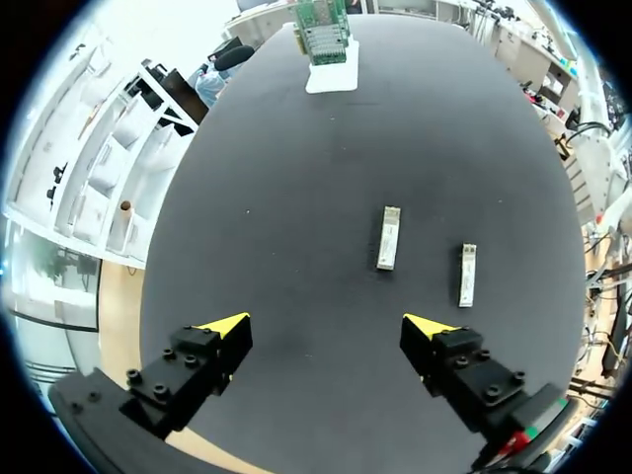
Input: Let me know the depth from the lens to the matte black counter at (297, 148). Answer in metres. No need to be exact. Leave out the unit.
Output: 0.23
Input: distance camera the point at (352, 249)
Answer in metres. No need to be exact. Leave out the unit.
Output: 0.19
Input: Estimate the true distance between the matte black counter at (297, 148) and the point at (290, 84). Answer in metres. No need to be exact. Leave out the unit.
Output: 0.17
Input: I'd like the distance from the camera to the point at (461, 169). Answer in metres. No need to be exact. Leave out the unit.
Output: 0.19
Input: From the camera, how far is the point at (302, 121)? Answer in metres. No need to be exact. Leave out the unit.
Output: 0.25
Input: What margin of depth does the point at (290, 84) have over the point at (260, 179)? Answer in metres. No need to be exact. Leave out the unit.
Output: 0.05
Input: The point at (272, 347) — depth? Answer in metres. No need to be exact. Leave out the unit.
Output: 0.17
